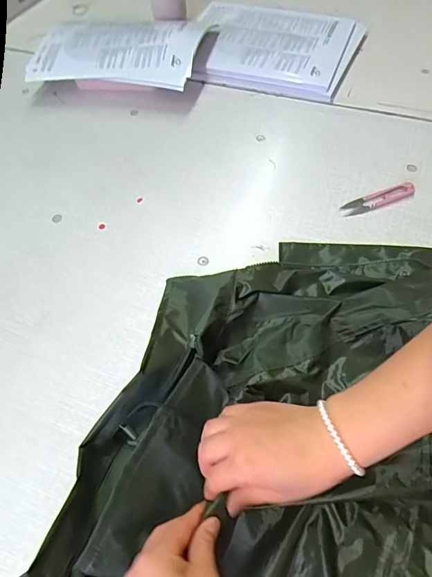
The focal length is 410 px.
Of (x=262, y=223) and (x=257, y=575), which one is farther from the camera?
(x=262, y=223)

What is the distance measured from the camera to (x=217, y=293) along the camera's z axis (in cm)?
45.2

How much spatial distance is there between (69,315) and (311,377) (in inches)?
11.47

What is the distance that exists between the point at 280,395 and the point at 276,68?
0.55m

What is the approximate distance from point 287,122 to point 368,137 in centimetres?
12.5

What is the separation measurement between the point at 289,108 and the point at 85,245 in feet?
1.29

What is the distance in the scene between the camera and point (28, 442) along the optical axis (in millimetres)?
420

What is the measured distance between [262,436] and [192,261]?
10.66 inches

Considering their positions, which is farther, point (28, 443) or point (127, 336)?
point (127, 336)

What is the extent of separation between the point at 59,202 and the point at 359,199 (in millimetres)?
425

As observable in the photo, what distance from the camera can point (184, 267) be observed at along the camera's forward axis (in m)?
0.52

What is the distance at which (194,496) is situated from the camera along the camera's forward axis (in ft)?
1.24

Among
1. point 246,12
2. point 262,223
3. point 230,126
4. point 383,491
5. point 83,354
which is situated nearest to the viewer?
point 383,491

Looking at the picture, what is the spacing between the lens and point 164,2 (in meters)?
0.77

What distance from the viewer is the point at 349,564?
351mm

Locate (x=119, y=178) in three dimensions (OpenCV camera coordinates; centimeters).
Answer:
(-14.4, -16.4, 61.0)

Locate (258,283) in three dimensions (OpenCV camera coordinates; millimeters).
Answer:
(48, -6, 465)

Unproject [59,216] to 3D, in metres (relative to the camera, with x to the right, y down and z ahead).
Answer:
(-0.222, -0.103, 0.581)

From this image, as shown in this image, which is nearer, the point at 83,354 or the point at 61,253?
the point at 83,354

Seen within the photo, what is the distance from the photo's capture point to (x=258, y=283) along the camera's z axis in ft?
1.52

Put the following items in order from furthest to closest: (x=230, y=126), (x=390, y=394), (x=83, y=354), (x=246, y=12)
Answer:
(x=246, y=12) > (x=230, y=126) > (x=83, y=354) > (x=390, y=394)

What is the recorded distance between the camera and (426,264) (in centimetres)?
47.4

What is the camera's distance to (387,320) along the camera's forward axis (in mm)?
418
